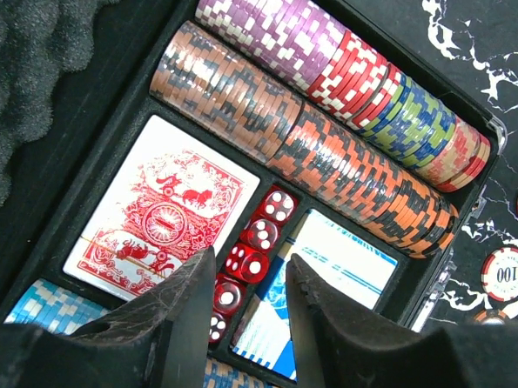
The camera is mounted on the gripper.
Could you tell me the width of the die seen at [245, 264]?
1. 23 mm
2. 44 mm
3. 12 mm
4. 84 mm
1
